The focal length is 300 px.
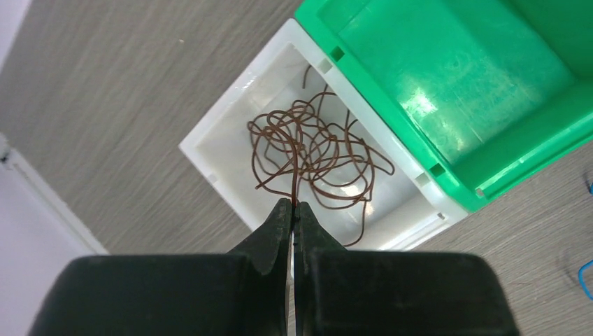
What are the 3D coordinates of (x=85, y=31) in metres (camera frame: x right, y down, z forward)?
(-0.217, -0.143, 0.308)

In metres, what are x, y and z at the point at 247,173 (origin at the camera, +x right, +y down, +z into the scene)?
(-0.040, 0.003, 0.246)

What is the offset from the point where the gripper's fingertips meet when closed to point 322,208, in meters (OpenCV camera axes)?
(0.027, 0.018, 0.135)

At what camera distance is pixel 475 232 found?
25.5cm

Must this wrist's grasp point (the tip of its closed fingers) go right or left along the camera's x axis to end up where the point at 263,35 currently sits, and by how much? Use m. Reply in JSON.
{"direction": "left", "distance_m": 0.025}

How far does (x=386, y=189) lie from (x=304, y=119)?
94 millimetres

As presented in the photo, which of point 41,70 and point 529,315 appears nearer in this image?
point 529,315

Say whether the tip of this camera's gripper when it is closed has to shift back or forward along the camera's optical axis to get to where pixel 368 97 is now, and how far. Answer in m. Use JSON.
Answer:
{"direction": "forward", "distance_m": 0.026}

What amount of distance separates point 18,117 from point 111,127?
0.466ft

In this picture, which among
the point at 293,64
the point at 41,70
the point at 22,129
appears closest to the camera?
the point at 293,64

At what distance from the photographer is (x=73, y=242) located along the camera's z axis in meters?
0.449

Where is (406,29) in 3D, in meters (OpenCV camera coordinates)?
(0.084, -0.106, 0.228)

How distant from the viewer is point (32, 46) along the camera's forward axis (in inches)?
13.06

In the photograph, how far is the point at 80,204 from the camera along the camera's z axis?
377 mm

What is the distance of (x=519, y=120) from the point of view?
0.222m

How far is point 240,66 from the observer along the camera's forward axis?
0.273 meters

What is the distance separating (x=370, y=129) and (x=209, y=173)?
0.386 ft

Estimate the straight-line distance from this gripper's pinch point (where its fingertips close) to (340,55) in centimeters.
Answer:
9.1

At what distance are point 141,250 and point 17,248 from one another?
0.187 metres

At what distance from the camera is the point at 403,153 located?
178 mm

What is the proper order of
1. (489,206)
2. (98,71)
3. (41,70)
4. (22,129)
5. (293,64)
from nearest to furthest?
(293,64) → (489,206) → (98,71) → (41,70) → (22,129)

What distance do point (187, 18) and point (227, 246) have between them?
230mm

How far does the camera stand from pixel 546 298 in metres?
0.253

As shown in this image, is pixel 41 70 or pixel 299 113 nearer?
pixel 299 113

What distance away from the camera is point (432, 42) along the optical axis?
0.225 meters

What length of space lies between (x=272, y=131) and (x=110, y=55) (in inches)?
7.60
